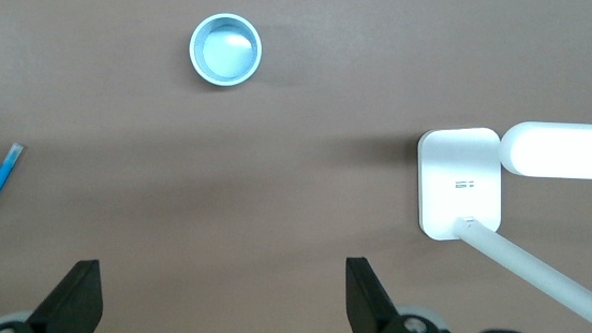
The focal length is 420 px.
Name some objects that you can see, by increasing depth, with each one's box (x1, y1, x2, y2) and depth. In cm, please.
light blue cup: [190, 13, 262, 86]; 60.8 cm
white desk lamp: [418, 122, 592, 322]; 61.7 cm

